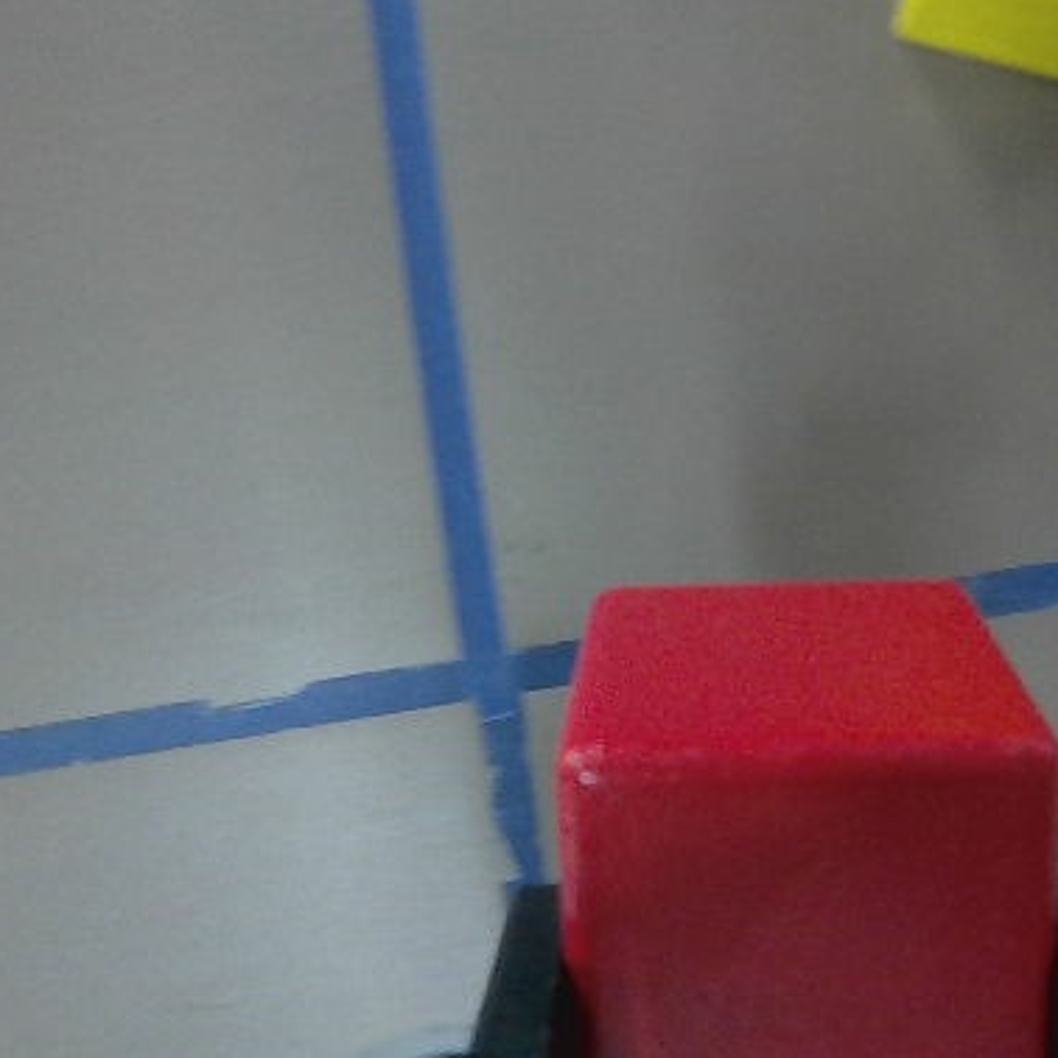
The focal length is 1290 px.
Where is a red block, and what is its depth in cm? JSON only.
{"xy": [813, 768], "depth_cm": 12.6}
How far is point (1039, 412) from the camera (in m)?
0.27
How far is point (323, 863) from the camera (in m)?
0.28
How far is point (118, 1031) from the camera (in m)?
0.28
